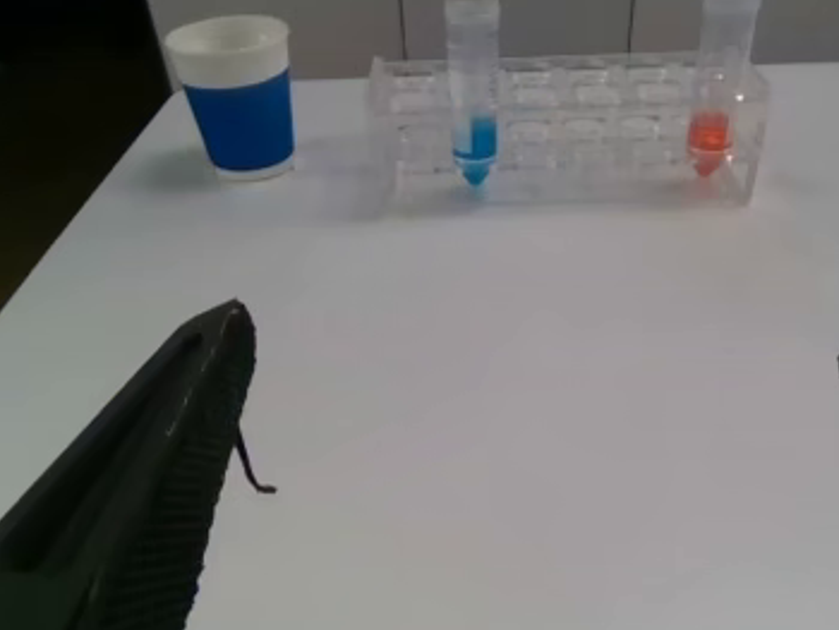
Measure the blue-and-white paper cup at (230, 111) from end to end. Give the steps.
True size ≈ 10.7 cm
Edge pixels: (226, 18), (234, 178)
Size in the image = √((234 − 226)² + (178 − 18)²) = 160 px
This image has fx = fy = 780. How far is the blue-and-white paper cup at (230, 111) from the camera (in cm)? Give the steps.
Depth = focal length × true size ÷ size in the image = 780 × 10.7 ÷ 160 = 52.2 cm
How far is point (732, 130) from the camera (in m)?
0.467
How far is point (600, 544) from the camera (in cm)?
29.5
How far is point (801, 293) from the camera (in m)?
0.413
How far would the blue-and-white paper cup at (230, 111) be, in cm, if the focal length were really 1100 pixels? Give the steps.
Depth = focal length × true size ÷ size in the image = 1100 × 10.7 ÷ 160 = 73.6 cm
